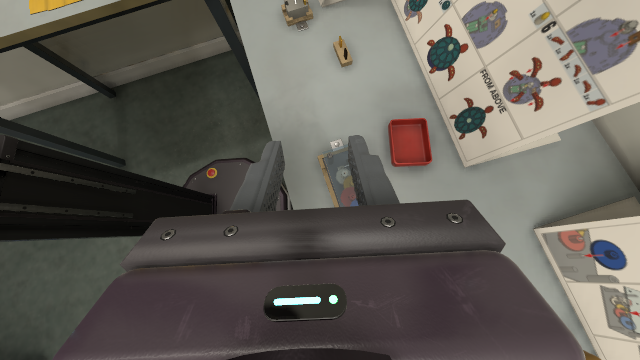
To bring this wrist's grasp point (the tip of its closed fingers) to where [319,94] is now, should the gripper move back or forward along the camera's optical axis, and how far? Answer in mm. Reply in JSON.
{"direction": "forward", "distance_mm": 312}

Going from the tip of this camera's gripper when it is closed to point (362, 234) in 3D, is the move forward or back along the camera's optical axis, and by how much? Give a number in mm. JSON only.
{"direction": "back", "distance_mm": 94}

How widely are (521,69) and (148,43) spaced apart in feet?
5.560

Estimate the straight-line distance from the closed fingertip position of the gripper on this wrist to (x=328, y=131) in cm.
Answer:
30.4

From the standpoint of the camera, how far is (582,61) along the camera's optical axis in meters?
0.285

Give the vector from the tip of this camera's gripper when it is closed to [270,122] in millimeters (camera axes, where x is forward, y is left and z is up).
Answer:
(304, 99, 98)

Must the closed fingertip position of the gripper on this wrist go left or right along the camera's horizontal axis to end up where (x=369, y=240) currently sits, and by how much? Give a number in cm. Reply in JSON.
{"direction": "right", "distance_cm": 1.8}

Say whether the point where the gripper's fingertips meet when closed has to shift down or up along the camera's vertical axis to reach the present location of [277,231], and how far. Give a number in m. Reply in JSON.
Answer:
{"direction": "down", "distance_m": 0.038}

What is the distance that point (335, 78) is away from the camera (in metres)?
0.481

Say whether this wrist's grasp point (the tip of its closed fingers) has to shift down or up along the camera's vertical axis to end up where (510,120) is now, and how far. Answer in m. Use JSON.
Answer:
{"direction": "up", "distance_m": 0.072}

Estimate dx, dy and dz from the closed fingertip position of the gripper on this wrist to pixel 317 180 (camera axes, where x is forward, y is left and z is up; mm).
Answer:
(273, 2, -22)

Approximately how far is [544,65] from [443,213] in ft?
1.321

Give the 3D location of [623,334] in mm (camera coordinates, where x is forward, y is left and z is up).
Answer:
(325, -437, -222)

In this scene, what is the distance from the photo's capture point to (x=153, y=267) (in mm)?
66

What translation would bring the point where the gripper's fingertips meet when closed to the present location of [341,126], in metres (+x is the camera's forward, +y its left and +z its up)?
(0.294, -0.047, 0.087)

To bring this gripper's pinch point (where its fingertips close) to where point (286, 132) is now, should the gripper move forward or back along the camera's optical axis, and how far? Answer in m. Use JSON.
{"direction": "forward", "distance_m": 0.297}

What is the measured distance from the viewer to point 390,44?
0.493 meters

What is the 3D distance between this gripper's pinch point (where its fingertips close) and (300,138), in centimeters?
30.2

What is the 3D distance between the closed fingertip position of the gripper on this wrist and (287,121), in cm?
32.5

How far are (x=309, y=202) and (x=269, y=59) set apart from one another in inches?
13.02
